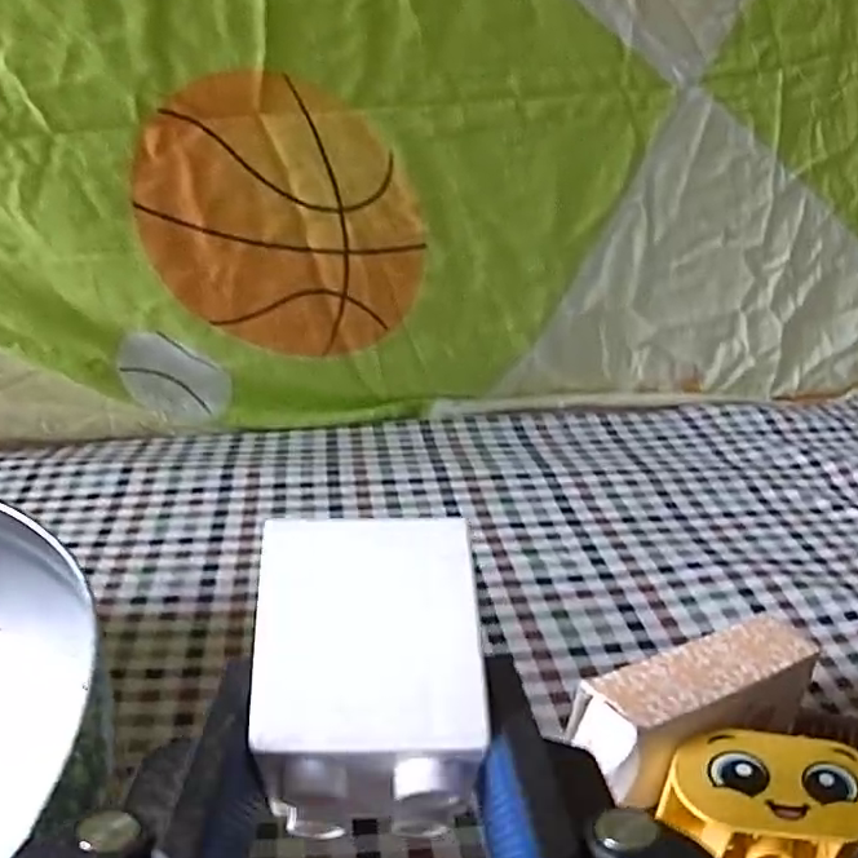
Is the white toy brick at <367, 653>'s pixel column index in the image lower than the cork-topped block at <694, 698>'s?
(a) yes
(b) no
a
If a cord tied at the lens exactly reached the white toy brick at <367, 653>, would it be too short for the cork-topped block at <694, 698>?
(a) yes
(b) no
a
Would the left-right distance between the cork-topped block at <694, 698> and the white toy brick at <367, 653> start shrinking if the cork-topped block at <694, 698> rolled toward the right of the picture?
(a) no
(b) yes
a
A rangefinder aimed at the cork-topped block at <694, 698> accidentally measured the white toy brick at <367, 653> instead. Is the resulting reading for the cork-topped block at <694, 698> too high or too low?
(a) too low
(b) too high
a
